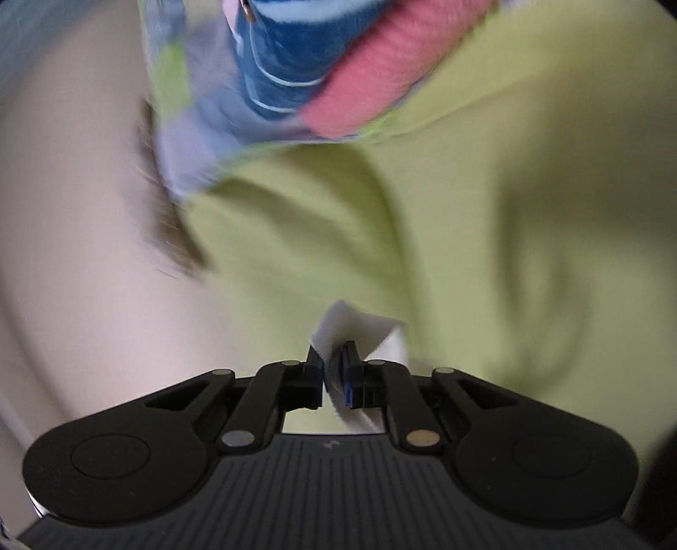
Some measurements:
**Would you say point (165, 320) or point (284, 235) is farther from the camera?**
point (165, 320)

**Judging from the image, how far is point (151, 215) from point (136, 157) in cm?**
About 15.2 cm, straight-line.

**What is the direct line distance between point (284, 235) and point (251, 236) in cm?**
Close to 6.9 cm.

